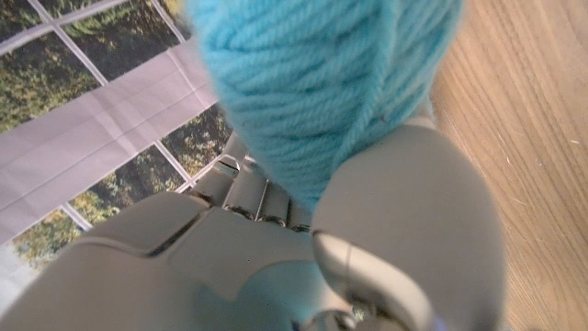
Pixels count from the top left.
how far away is pixel (165, 61) from the camera in this shot
[a] 0.510 meters [b] 0.265 meters
a
What distance separates pixel (217, 139) from the camera?
[a] 0.384 meters [b] 0.543 meters
b
What depth would a depth sensor at the camera report for pixel (219, 122)?
[a] 0.843 meters [b] 0.551 meters
b
Which is nearer in depth, pixel (462, 133) or pixel (60, 226)?
[a] pixel (462, 133) [b] pixel (60, 226)
a
Which is closer to where the photo was taken from, pixel (513, 143) or pixel (521, 58)?
[a] pixel (521, 58) [b] pixel (513, 143)
a
